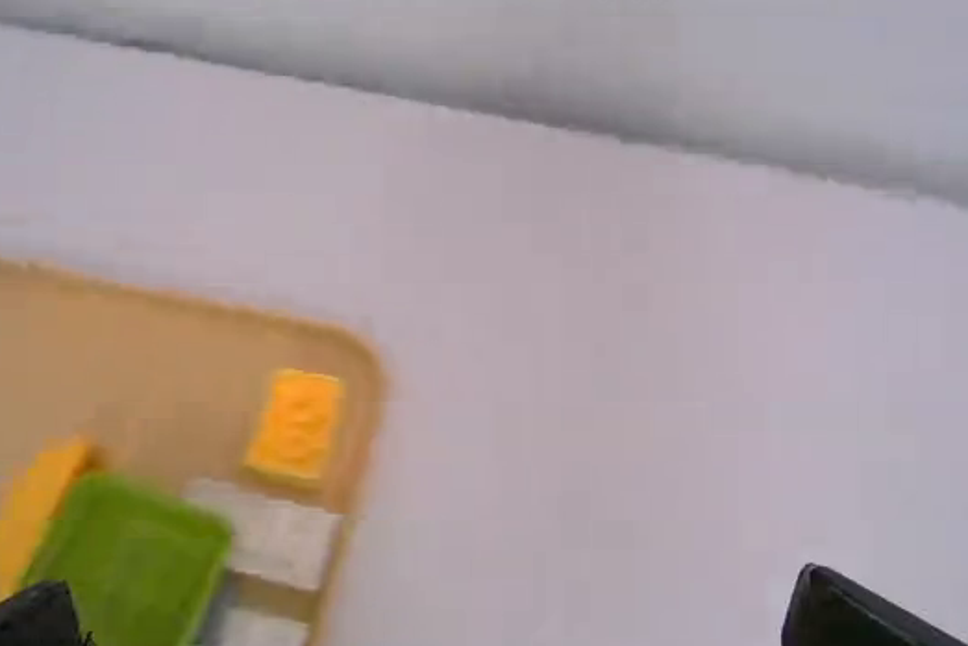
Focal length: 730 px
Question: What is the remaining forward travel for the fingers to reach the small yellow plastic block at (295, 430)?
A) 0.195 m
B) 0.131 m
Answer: A

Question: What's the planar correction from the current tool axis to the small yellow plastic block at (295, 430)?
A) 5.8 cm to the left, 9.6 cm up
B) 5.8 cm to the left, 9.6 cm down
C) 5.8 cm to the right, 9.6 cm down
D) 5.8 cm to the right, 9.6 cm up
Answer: B

